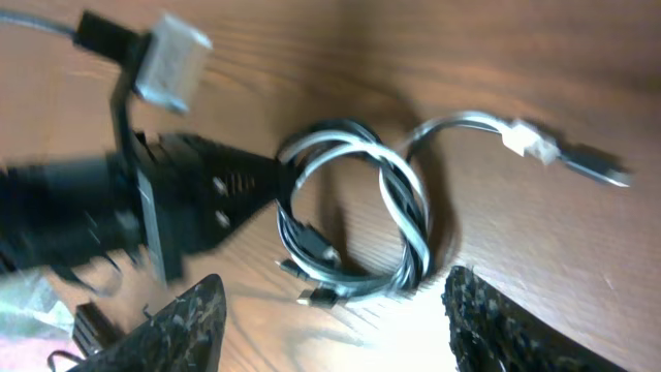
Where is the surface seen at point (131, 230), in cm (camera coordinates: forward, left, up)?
(16.8, 9.8, -2.3)

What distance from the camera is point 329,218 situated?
0.922 feet

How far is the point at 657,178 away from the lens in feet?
0.538

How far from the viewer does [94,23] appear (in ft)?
0.487

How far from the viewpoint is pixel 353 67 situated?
10.77 inches

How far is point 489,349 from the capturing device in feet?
0.236

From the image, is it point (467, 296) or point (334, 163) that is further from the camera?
point (334, 163)

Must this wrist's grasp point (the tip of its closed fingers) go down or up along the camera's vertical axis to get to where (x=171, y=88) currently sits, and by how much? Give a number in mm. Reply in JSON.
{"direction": "up", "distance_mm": 83}

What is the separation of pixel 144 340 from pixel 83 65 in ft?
2.533

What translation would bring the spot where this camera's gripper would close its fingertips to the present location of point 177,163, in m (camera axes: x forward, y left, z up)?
(0.072, 0.075, 0.045)

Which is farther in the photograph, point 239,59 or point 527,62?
point 239,59

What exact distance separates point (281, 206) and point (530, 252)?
15.9 cm

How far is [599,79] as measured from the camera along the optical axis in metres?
0.179

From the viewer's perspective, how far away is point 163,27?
0.526 feet

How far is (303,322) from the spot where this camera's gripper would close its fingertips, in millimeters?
218

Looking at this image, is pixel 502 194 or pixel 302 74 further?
pixel 302 74

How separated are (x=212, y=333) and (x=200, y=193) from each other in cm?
10.1

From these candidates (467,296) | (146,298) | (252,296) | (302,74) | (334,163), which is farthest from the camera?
(146,298)

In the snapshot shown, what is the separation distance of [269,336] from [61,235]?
21.5 centimetres

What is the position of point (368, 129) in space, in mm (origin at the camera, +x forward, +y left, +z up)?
(227, -28, 37)

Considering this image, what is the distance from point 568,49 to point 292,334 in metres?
0.292

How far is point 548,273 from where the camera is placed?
18.9 cm

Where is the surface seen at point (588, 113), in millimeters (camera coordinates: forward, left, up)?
(181, -142, 39)

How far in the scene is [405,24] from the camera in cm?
24.8

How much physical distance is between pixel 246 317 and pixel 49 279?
2.145ft

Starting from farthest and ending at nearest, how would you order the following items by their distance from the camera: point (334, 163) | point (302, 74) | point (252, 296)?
point (252, 296), point (302, 74), point (334, 163)

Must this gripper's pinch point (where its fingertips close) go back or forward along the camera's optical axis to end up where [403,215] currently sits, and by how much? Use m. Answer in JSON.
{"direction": "forward", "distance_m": 0.114}
